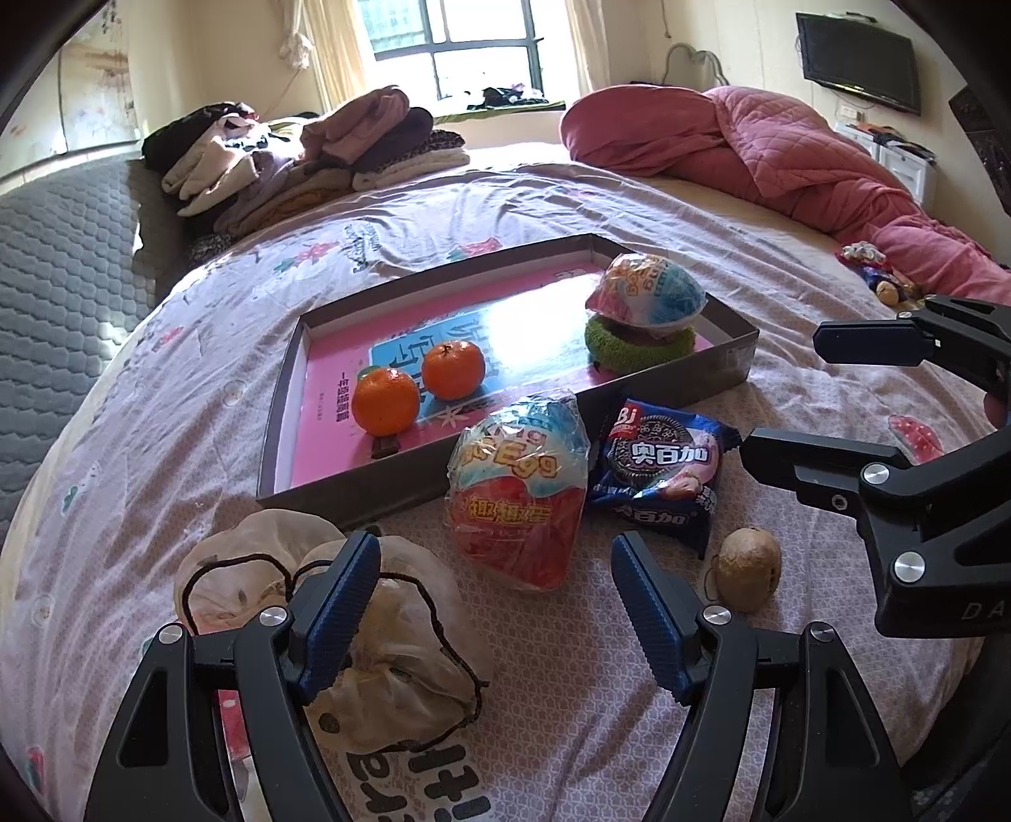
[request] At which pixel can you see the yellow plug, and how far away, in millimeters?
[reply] I don't see the yellow plug anywhere in the frame.
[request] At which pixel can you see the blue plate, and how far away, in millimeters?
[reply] I can't answer that: there isn't a blue plate in the photo.
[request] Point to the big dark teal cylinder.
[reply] The camera can't see the big dark teal cylinder from here.
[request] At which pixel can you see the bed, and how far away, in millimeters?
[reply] (190,355), 372 mm
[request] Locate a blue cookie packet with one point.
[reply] (661,475)
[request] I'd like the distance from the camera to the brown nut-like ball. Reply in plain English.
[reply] Its depth is about 119 mm.
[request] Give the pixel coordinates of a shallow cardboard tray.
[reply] (727,374)
